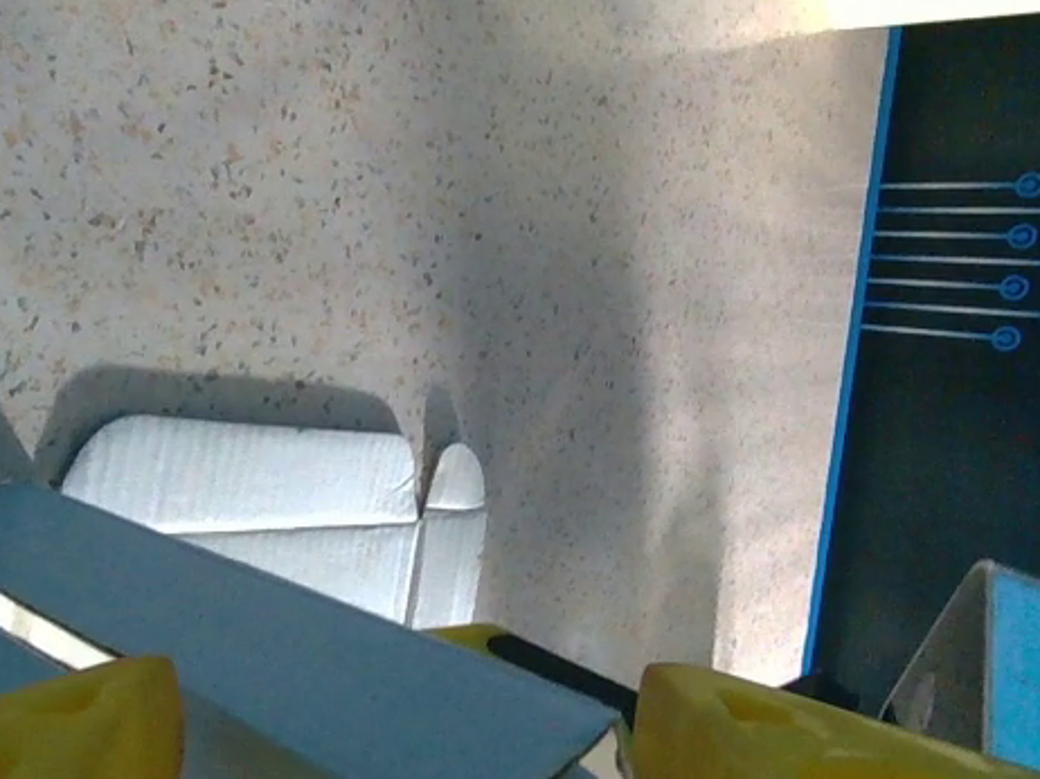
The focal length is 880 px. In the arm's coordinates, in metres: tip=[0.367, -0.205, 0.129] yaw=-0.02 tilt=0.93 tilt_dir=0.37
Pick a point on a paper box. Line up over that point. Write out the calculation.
Paper box: pixel (381, 775)
Spot straight below the gripper: (382, 697)
Gap right in the picture ≈ -0.007 m
Gap up in the picture ≈ -0.003 m
Picture right, in the arm's axes = (cos(yaw), sin(yaw)) = (cos(-0.02), sin(-0.02)) = (1.000, -0.020)
Picture up, in the arm's axes = (-sin(yaw), cos(yaw)) = (0.020, 1.000)
Move = gap right × picture right + gap up × picture up = -0.007 × (1.000, -0.020) + (-0.003) × (0.020, 1.000) = (-0.007, -0.003) m
New position = tip + move = (0.367, -0.205) + (-0.007, -0.003) = (0.360, -0.208) m
Distance to move = √((-0.007)² + (-0.003)²) = 0.008 m
Lined up before the move (within 0.02 m)? 0.008 < 0.02, so yes
